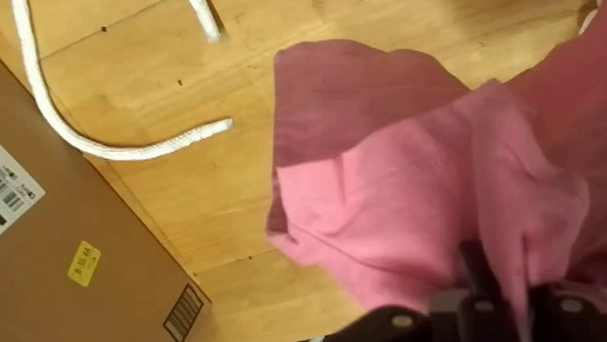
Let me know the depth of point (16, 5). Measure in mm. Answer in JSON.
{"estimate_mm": 636}

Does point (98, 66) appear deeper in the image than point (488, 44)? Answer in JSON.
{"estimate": true}

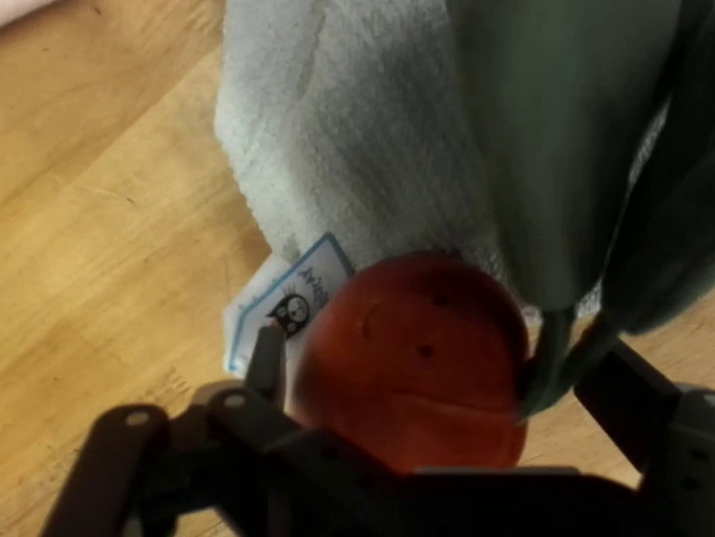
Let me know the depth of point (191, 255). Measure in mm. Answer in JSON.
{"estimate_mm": 205}

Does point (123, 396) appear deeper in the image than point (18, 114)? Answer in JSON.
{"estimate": true}

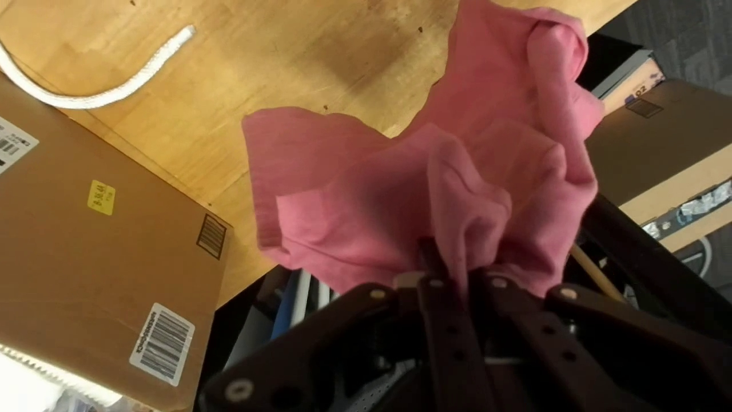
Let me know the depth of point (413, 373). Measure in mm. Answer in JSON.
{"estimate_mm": 94}

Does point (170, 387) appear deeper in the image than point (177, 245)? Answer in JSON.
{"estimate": false}

